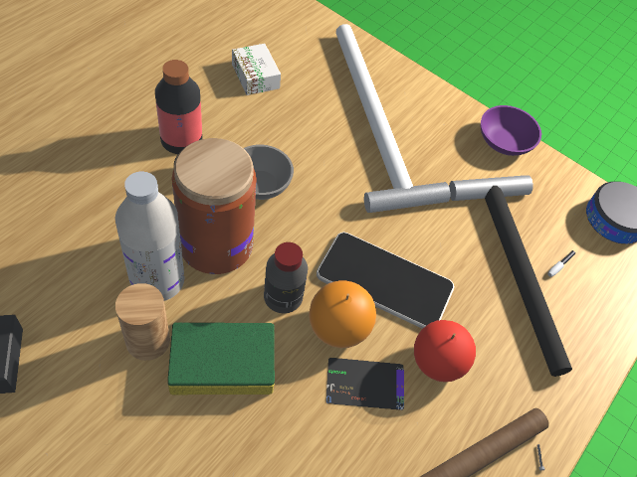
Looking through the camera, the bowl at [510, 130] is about 100.9 centimetres away.
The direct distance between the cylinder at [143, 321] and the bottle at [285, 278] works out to 15.3 centimetres.
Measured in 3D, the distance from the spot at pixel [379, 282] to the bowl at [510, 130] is 34.0 centimetres.
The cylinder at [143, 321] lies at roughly 69.5 centimetres from the camera.
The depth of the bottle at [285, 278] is 75.4 centimetres.
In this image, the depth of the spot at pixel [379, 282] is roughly 83.8 centimetres.
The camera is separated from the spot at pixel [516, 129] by 100.9 centimetres.
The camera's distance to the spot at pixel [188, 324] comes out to 75.7 centimetres.
